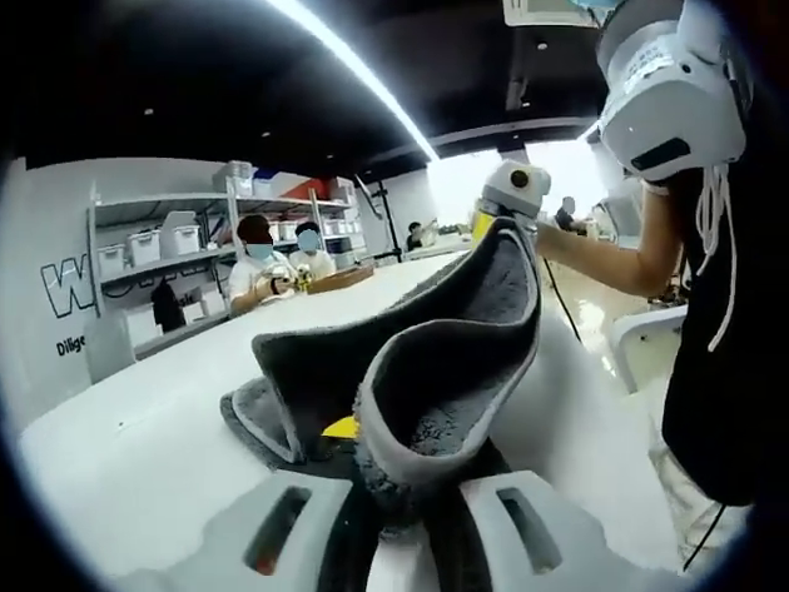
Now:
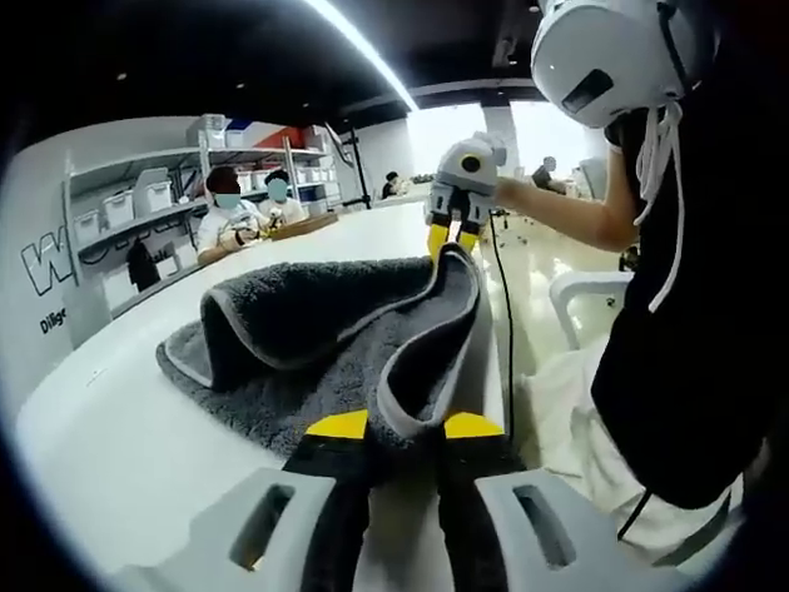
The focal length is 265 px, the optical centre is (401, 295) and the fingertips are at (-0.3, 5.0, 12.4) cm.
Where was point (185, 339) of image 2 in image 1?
[256, 396]
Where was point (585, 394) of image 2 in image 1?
[656, 436]
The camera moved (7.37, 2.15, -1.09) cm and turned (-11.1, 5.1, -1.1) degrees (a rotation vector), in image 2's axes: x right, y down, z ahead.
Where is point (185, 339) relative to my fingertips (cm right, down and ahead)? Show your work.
Same point in image 1: (256, 396)
Lens distortion: too large to triangulate
Estimated depth ≈ 22.4 cm
Right of the camera ≈ -24.5 cm
Down from the camera ≈ 5.0 cm
From the fingertips = (right, down, depth) - fingertips = (-24.5, 5.0, 22.4) - (-0.3, 5.0, 12.4) = (-24.2, 0.0, 10.0) cm
Would closing now pinch that exact spot? no
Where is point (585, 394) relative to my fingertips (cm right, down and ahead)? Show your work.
Same point in image 1: (656, 436)
Lens distortion: too large to triangulate
Estimated depth ≈ 22.5 cm
Right of the camera ≈ 20.3 cm
Down from the camera ≈ 10.9 cm
From the fingertips = (right, down, depth) - fingertips = (20.3, 10.9, 22.5) - (-0.3, 5.0, 12.4) = (20.6, 5.9, 10.1) cm
Would closing now pinch that exact spot? no
